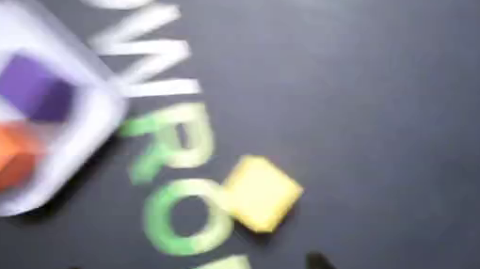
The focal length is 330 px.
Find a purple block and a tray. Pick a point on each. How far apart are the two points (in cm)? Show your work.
Purple block: at (30, 86), depth ~ 16.1 cm
Tray: at (101, 101), depth ~ 18.0 cm
Difference across the image ~ 2.6 cm
Depth difference = 18.0 - 16.1 = 1.9 cm
Total distance = sqrt(difference across the image**2 + depth difference**2) = sqrt(2.6**2 + 1.9**2) = 3.2 cm
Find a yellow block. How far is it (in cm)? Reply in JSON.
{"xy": [260, 192], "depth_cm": 15.4}
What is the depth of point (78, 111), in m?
0.18
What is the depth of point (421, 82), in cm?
17.6
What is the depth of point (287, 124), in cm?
17.3
